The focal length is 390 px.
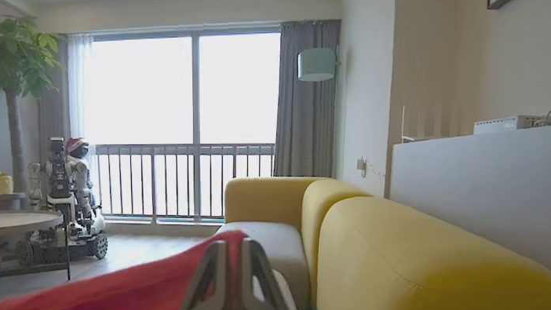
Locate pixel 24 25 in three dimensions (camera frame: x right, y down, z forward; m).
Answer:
(-1.746, -0.914, 2.568)

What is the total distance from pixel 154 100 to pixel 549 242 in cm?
309.2

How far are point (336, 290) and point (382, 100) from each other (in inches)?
39.90

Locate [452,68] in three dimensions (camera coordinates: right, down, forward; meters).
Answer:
(0.683, -0.333, 1.623)

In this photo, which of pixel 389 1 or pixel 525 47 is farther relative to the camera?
pixel 389 1

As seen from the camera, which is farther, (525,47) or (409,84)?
(409,84)

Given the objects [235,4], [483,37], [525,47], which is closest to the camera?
[525,47]

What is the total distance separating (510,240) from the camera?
782 millimetres

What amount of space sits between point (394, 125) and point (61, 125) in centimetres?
272.9

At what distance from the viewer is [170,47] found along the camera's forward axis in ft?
10.896

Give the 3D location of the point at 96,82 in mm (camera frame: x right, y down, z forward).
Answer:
(-1585, -646, 3325)

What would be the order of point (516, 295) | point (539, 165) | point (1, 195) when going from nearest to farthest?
1. point (516, 295)
2. point (539, 165)
3. point (1, 195)

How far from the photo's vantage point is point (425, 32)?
5.362ft

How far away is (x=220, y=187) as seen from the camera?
3279 millimetres

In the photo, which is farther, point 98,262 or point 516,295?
point 98,262

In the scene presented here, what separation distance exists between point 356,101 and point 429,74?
731 mm

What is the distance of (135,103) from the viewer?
3.310 metres

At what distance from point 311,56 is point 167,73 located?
128.7 centimetres

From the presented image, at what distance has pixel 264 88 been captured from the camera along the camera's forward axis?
3281 millimetres

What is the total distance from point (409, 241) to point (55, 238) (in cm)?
240.3

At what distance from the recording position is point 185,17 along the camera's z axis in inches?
124.88

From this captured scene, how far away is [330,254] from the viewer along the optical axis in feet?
4.023

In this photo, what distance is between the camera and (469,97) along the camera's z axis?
4.989 feet
